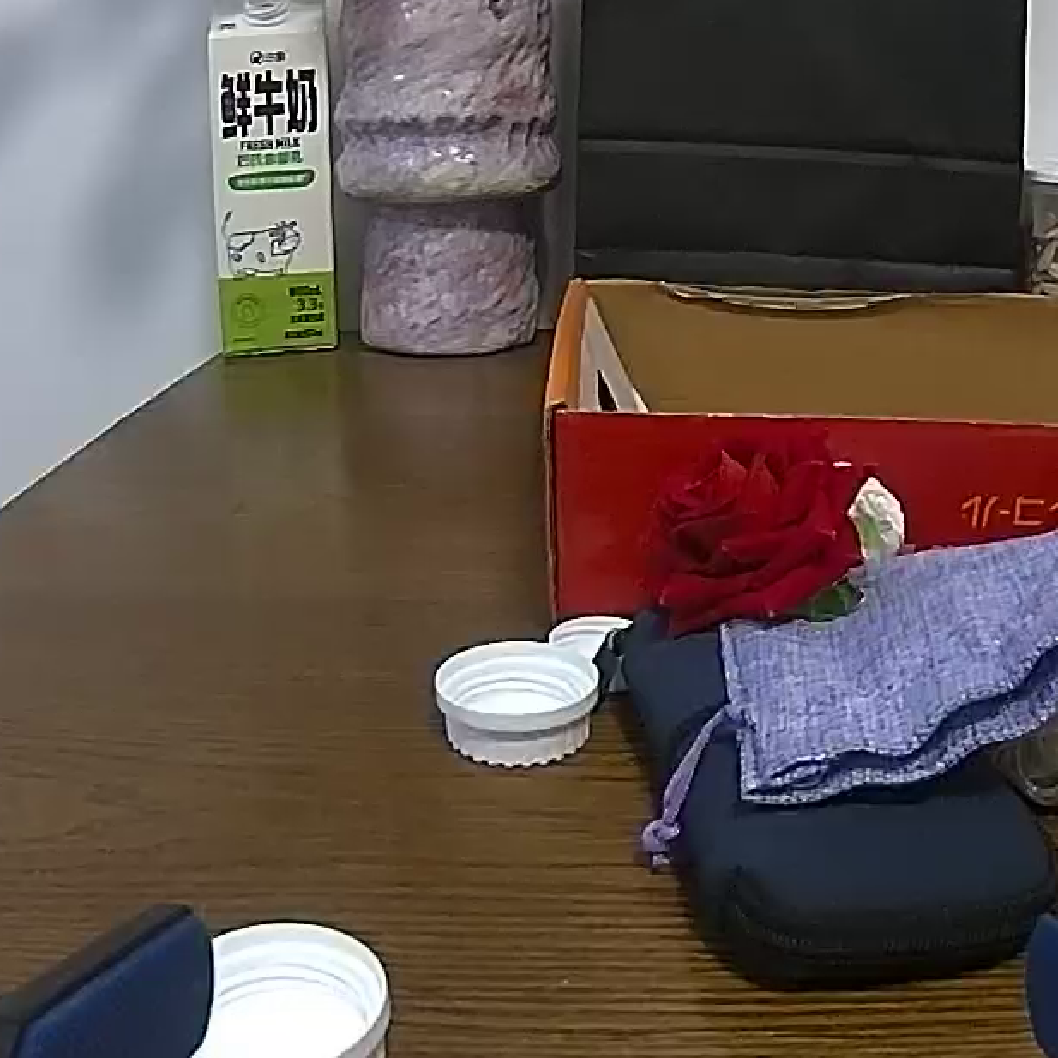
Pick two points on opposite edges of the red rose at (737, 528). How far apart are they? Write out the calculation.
Real size ≈ 5.0 cm
Edges: (647, 543), (850, 511)
Apparent size = √((850 - 647)² + (543 - 511)²) = 206 px
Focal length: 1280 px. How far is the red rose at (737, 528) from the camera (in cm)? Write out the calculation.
Distance from the camera = focal length · real size / apparent size = 1280 · 5.0 / 206 = 31.1 cm
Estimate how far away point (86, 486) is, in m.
0.52
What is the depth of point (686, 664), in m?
0.31
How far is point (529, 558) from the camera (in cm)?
44.6
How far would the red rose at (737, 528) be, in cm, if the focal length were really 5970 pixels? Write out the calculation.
Distance from the camera = focal length · real size / apparent size = 5970 · 5.0 / 206 = 144.9 cm
